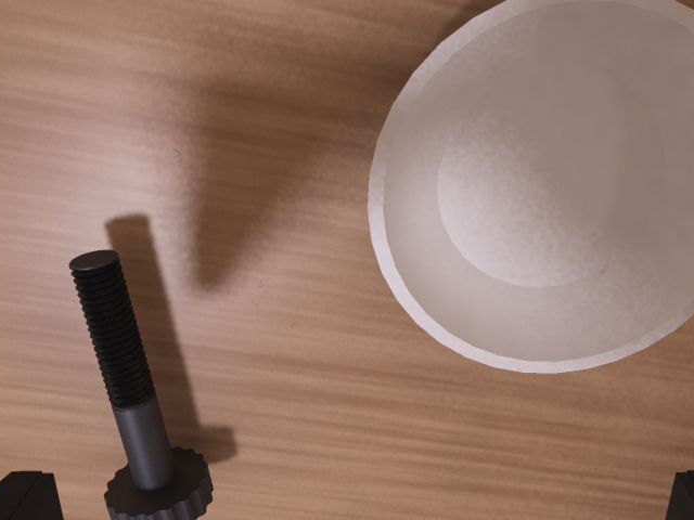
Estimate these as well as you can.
Prompt: Given 10 cm, is the bowl @ column 568, row 180 nearer the camera than that?
(A) Yes
(B) No
Response: (B)

Prompt: Given 10 cm, is the bolt @ column 136, row 405 nearer the camera than that?
(A) No
(B) Yes
Response: (A)

Prompt: Given 10 cm, is the spot at pixel column 617, row 398 nearer the camera than that?
(A) No
(B) Yes
Response: (A)

Prompt: Given 7 cm, is the spot at pixel column 261, row 216 nearer the camera than that?
(A) No
(B) Yes
Response: (A)

Prompt: Given 10 cm, is the spot at pixel column 445, row 325 nearer the camera than that?
(A) No
(B) Yes
Response: (A)

Prompt: Given 9.2 cm, is the spot at pixel column 513, row 300 nearer the camera than that?
(A) Yes
(B) No
Response: (B)

Prompt: Give me the depth of the spot at pixel column 135, row 180.
(A) 14.5 cm
(B) 29.2 cm
Response: (A)

